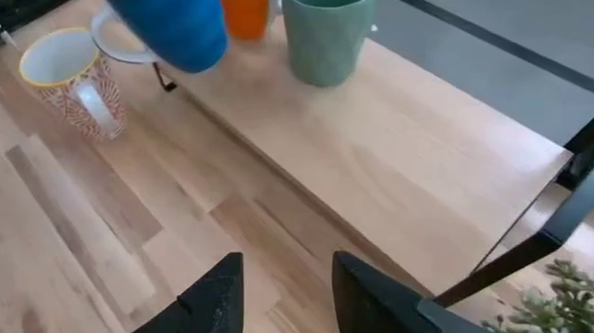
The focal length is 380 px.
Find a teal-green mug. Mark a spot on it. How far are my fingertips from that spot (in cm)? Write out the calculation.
Where the fingertips would meet: pixel (294, 268), depth ≈ 10.9 cm
Teal-green mug: pixel (326, 20), depth ≈ 32.6 cm
Forward = object depth − fingertip depth = 32.6 − 10.9 = 21.7 cm
Right of the fingertips ≈ 4.9 cm
Down from the fingertips ≈ -18.1 cm
Distance = √(forward² + right² + down²) = √(21.7² + 4.9² + (-18.1)²) = 28.7 cm
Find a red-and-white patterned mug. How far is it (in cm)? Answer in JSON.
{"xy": [63, 64], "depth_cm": 38.4}
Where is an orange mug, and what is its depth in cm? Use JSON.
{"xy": [243, 17], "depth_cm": 41.4}
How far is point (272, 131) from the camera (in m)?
0.383
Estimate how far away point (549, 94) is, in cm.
142.6
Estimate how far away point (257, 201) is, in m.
0.398
